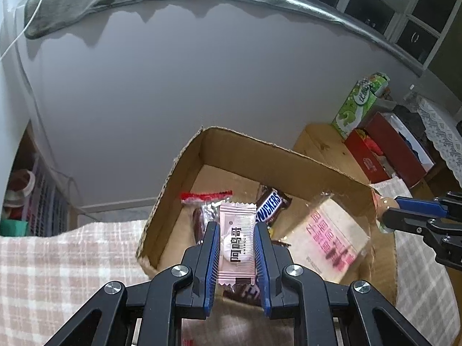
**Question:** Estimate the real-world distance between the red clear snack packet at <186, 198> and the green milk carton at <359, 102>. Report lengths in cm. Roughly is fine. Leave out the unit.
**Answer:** 80

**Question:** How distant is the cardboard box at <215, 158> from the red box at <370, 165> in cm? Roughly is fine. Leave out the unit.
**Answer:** 69

